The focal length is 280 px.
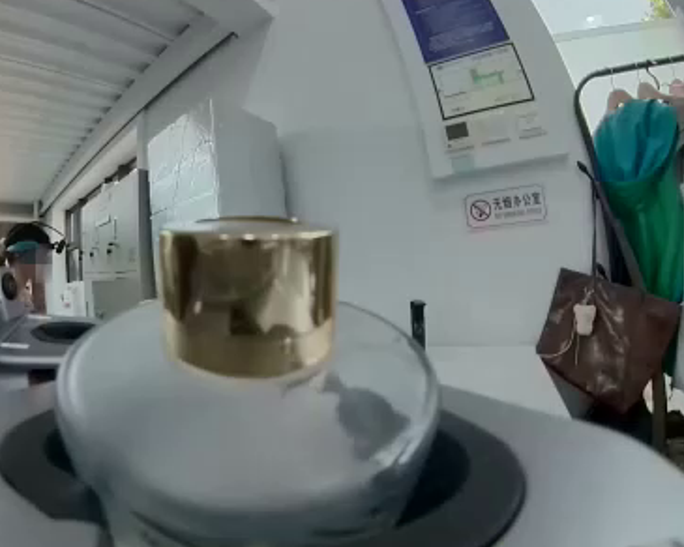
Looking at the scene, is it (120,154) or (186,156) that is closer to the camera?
(186,156)

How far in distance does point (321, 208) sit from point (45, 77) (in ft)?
7.533

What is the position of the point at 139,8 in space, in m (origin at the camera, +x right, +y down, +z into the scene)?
(-1.043, -1.532, 0.901)

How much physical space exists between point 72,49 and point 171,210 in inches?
63.89

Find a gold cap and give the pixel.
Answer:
[250,300]

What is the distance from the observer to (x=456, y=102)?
830 mm

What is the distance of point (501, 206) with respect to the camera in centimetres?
86.2

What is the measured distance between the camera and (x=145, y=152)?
161.3cm

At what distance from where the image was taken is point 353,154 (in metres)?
1.028

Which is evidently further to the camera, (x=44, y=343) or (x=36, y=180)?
(x=36, y=180)

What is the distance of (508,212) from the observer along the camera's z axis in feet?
2.809

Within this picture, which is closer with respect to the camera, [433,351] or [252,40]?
[433,351]

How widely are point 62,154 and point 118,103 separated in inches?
57.96

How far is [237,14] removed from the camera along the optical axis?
99.8 cm

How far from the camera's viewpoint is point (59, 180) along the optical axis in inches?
96.17

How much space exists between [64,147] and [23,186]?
1704 mm

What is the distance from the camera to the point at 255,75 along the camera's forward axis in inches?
45.76

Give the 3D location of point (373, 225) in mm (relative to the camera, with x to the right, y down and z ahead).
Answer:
(117, -168, 1029)

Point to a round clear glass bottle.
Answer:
(244,456)
